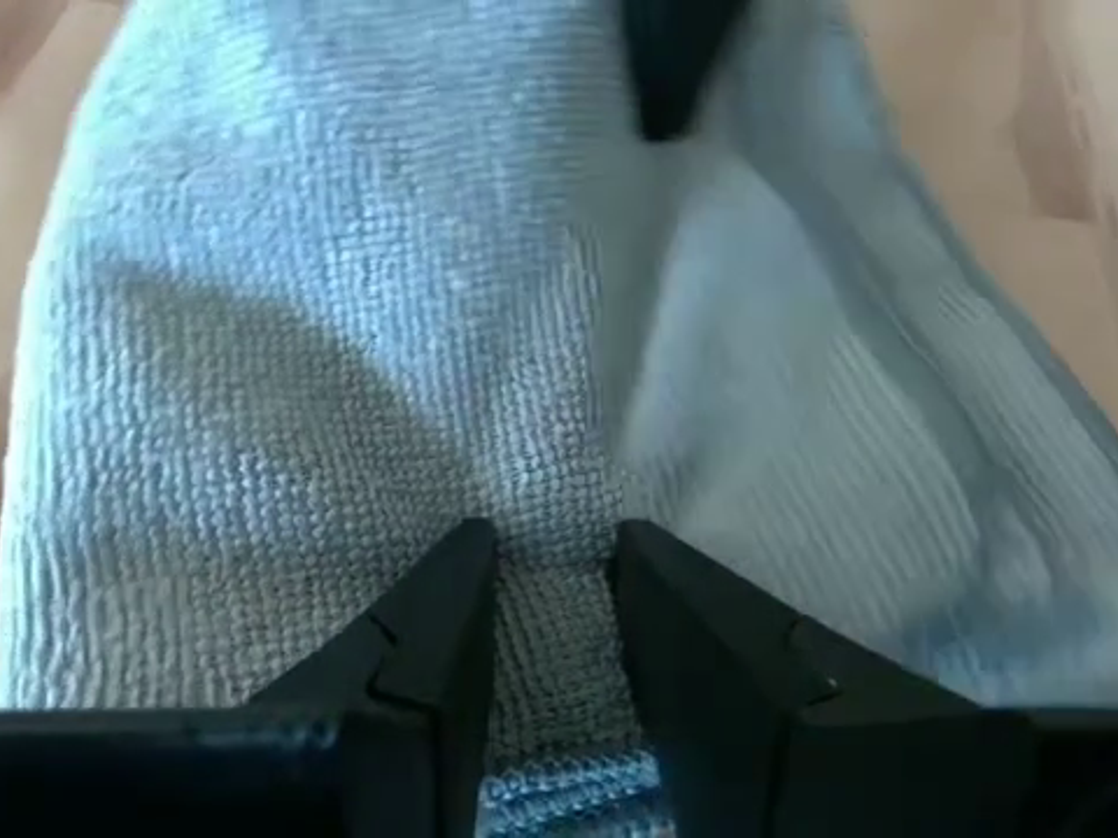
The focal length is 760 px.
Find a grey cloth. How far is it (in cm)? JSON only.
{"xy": [415, 310], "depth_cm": 12.1}
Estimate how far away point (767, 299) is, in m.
0.126
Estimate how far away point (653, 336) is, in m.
0.122
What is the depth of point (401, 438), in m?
0.113
